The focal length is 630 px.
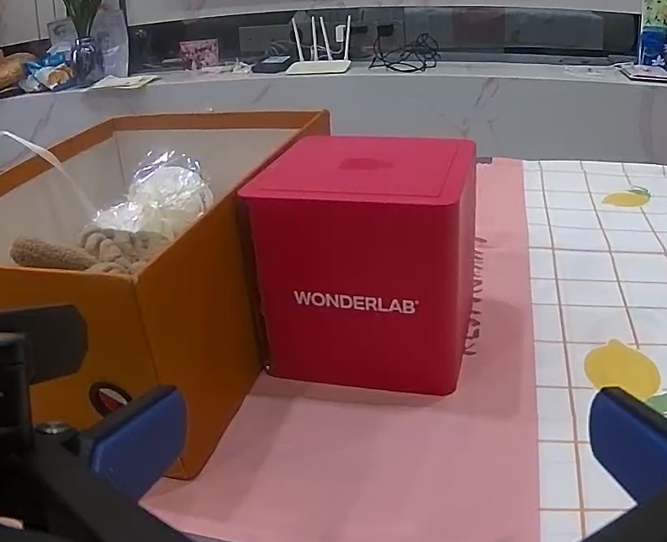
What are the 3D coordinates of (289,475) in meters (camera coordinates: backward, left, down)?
(-0.301, 0.023, 0.101)

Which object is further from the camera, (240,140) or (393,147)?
(240,140)

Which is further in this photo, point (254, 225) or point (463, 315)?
point (463, 315)

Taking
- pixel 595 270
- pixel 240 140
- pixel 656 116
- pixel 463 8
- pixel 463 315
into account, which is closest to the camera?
pixel 463 315

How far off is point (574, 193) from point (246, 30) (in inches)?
68.58

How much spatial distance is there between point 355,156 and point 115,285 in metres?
0.176

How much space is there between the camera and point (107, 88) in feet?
6.628

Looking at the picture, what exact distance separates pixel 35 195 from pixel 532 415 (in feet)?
1.264

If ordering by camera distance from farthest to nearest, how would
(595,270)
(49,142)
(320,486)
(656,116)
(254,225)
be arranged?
1. (49,142)
2. (656,116)
3. (595,270)
4. (254,225)
5. (320,486)

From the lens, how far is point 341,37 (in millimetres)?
1954

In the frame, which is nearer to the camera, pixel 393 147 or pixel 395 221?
pixel 395 221

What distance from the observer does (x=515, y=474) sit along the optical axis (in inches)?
11.34

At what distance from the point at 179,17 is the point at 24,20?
29.21 inches

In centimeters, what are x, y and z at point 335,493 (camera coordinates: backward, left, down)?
(-28.9, 0.1, 10.6)

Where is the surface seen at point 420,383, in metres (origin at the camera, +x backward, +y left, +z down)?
(-0.349, -0.048, 0.063)

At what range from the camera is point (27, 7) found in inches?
86.70

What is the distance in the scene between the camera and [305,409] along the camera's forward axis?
34.6 centimetres

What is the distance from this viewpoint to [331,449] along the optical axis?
31.7cm

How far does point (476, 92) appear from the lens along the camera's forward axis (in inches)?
68.53

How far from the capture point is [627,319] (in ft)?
1.297

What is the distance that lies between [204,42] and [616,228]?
6.286 feet

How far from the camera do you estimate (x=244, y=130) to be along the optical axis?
0.520 m

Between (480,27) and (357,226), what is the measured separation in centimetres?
180.6
